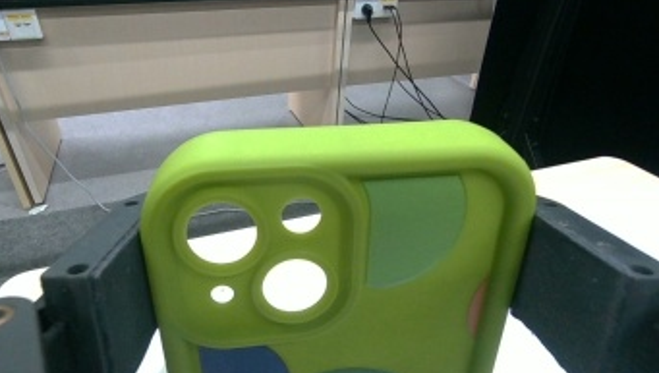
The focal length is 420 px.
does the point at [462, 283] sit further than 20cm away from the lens No
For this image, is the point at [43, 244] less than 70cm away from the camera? No
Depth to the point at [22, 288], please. 37.1cm
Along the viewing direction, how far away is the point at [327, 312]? 8.3cm
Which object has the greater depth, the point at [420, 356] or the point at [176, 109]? The point at [176, 109]
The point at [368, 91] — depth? 246.5cm
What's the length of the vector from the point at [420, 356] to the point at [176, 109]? 241.7cm
